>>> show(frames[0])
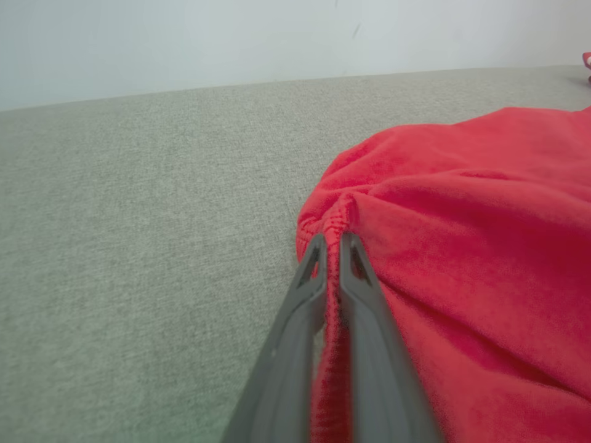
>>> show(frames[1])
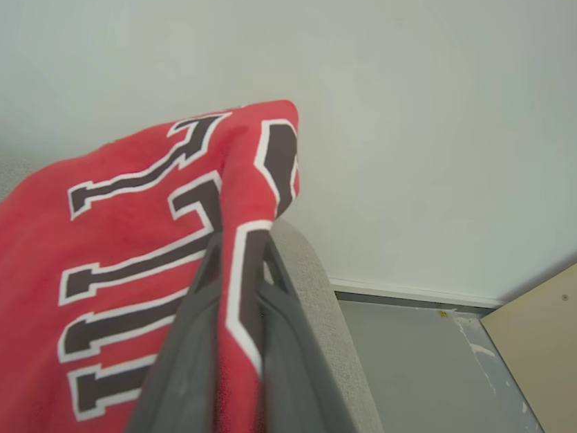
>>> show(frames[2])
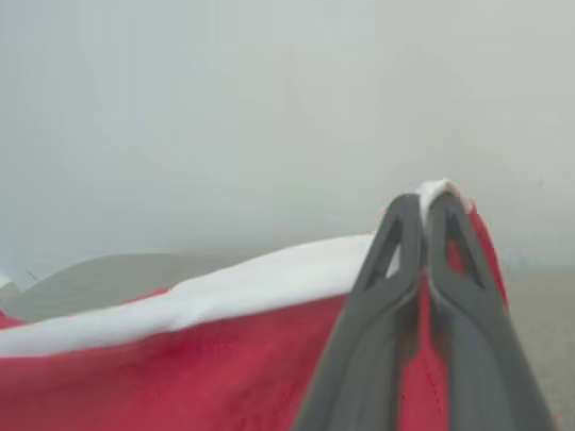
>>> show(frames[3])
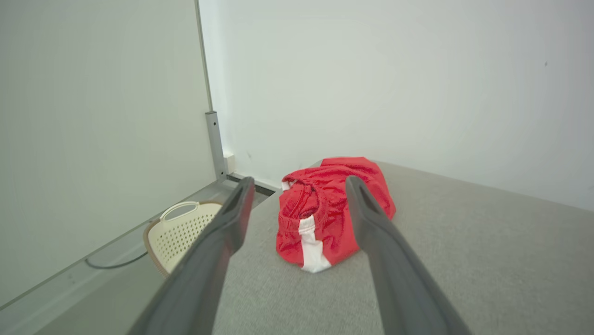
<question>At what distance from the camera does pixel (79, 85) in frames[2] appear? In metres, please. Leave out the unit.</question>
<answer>0.806</answer>
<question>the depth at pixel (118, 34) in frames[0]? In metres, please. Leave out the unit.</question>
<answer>0.367</answer>
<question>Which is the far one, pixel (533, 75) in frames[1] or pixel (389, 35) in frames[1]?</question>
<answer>pixel (533, 75) in frames[1]</answer>
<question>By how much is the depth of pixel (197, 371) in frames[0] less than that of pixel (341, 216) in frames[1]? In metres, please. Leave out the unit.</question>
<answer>0.431</answer>
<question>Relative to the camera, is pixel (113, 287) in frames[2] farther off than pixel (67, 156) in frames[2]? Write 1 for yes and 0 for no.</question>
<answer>0</answer>
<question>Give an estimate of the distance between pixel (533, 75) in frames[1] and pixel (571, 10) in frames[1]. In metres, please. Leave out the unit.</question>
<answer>0.071</answer>
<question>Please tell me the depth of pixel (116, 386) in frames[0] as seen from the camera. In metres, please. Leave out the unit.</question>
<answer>0.105</answer>
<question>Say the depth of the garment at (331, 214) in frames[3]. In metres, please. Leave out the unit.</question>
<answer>0.316</answer>
